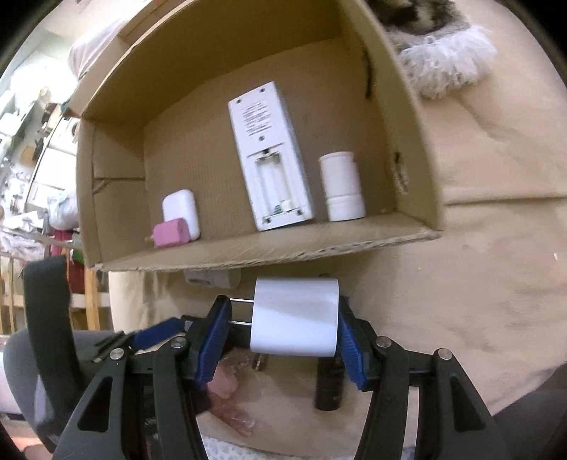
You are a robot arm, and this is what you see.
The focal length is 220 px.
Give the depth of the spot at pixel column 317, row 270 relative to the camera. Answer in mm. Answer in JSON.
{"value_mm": 157}
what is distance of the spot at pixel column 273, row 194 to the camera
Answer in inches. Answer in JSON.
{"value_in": 6.3}
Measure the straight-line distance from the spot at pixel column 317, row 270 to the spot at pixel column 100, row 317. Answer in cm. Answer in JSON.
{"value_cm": 161.6}
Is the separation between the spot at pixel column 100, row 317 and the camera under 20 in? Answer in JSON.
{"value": false}
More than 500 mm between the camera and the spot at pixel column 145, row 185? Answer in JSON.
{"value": false}
